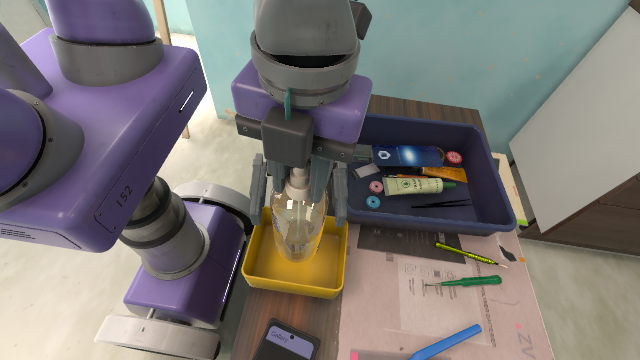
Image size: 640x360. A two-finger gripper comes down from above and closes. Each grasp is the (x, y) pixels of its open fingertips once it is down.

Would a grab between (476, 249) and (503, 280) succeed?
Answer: No

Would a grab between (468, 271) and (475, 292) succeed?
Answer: Yes

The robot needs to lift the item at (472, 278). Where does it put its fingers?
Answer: [[458, 271], [467, 293]]

